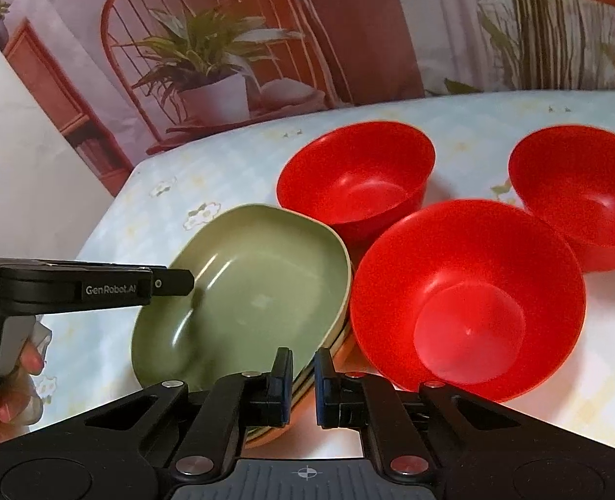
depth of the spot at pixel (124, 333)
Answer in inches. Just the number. 12.3
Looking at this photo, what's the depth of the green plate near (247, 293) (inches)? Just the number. 8.6
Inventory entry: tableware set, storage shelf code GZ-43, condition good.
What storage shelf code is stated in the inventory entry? GZ-43
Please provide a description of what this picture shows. A black gripper is positioned near a stack of dishes topped by a green one, beside three red bowls on a pale floral cloth.
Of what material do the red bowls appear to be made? The red bowls appear to be made of plastic.
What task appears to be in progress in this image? Handling or arranging dishes
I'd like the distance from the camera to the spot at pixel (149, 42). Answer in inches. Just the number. 20.1
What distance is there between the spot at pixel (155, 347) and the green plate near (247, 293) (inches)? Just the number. 2.7
